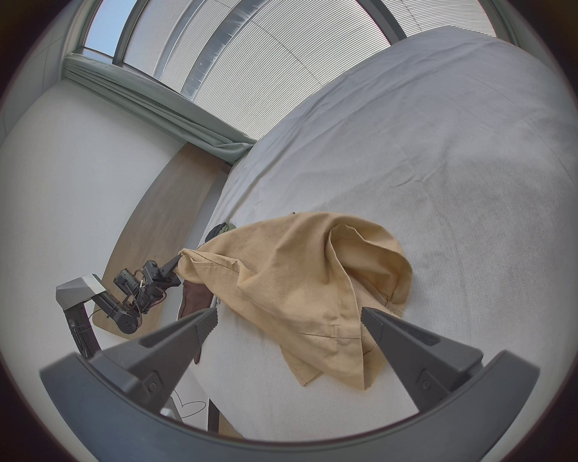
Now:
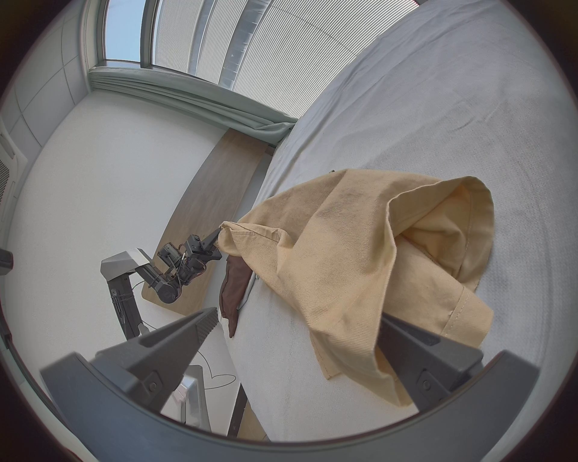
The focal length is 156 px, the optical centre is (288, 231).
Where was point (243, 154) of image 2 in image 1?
[199, 171]
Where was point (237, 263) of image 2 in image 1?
[196, 288]
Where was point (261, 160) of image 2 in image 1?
[217, 178]
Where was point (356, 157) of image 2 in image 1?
[313, 196]
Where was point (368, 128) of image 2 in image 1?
[324, 169]
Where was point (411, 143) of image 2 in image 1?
[360, 192]
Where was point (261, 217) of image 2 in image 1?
[223, 246]
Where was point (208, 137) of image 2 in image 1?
[165, 149]
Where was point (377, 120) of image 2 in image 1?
[332, 164]
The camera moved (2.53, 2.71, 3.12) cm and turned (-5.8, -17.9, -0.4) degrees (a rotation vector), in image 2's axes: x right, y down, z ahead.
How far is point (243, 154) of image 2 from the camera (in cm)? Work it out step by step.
Match in image 1: (199, 171)
Lens distortion: too large to triangulate
Depth by eye ≈ 119.3 cm
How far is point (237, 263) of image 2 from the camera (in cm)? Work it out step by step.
Match in image 1: (196, 288)
Lens distortion: too large to triangulate
Depth by eye ≈ 53.8 cm
